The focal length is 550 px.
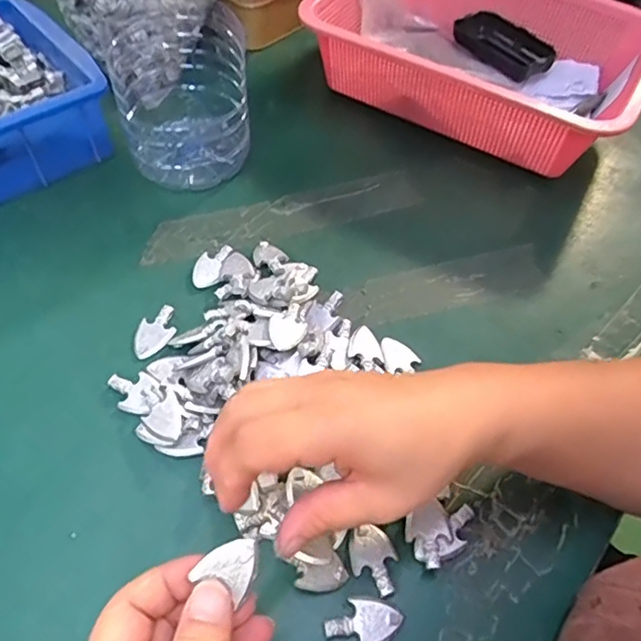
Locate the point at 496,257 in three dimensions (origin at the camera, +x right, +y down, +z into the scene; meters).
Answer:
(0.142, -0.051, 0.439)

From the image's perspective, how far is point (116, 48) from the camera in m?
0.50

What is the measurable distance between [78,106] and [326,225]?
0.21m

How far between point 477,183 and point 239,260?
229 mm

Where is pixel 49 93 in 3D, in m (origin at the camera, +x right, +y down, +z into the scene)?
(-0.216, -0.181, 0.436)

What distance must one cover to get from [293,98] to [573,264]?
305 millimetres

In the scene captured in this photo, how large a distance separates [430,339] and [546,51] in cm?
33.9

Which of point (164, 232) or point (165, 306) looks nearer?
point (165, 306)

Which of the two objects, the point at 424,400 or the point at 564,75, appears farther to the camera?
the point at 564,75

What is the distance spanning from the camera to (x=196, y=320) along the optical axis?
380 mm

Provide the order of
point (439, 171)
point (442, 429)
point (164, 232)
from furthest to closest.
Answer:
point (439, 171), point (164, 232), point (442, 429)

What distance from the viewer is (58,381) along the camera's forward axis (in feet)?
1.17

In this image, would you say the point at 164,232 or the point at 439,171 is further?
the point at 439,171

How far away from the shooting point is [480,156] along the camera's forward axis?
50.4 cm

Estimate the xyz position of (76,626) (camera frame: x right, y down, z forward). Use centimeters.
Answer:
(-12.2, 15.3, 28.5)

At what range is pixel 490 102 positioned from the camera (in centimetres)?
43.7

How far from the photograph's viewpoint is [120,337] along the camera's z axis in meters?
0.37

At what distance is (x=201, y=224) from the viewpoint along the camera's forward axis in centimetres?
43.6

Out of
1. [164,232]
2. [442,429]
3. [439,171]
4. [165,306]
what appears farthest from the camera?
[439,171]

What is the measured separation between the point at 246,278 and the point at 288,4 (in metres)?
0.34

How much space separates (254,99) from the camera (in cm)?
53.5

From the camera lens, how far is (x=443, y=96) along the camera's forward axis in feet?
1.51

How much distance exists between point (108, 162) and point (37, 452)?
0.25 m
